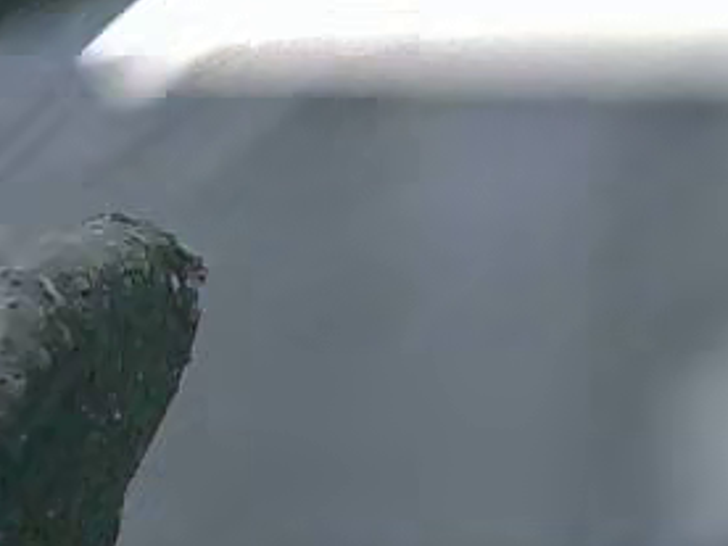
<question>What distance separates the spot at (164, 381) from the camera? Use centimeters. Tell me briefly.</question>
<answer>Estimated at 10 centimetres.</answer>
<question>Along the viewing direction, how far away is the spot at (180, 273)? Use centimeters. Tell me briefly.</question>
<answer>Roughly 10 centimetres from the viewpoint.</answer>
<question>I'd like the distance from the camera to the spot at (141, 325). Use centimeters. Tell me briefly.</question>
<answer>Estimated at 9 centimetres.</answer>
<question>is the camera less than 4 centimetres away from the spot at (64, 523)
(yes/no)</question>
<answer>No.</answer>
